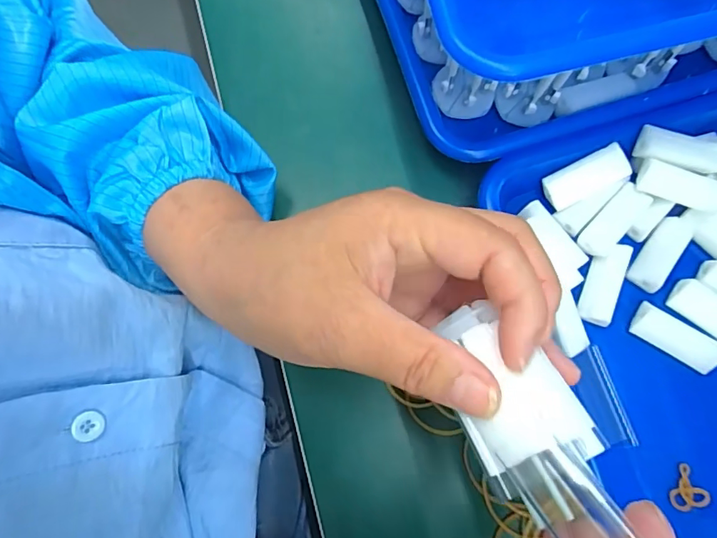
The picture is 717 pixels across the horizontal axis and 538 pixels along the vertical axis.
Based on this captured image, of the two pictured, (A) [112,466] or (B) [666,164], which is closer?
(A) [112,466]

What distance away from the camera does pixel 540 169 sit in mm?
283

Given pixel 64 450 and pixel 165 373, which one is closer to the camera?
pixel 64 450

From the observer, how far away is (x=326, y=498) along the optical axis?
0.887 feet

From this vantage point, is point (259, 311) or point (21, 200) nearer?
point (259, 311)

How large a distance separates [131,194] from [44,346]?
7.7 centimetres

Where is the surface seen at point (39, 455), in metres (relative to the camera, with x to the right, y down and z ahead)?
(-0.122, 0.071, 0.187)

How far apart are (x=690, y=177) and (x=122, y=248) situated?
30.4 cm

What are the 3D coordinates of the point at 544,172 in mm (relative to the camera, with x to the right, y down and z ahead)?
(108, -56, 284)

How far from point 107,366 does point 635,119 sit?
302mm

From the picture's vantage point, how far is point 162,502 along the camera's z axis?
0.219m

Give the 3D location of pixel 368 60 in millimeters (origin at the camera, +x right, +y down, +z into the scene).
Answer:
(7, -140, 330)

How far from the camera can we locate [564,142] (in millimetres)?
281

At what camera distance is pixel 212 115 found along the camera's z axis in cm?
25.4

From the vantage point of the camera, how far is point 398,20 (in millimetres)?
317

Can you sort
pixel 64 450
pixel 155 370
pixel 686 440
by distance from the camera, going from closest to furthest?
pixel 64 450, pixel 155 370, pixel 686 440

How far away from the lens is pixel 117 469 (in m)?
0.207

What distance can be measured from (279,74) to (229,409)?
220mm

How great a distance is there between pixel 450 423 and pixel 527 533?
0.218 feet

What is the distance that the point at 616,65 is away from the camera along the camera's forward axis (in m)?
0.299

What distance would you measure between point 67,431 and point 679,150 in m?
0.332

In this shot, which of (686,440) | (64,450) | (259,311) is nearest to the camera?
(259,311)

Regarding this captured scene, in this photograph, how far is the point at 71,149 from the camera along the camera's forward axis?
8.61 inches
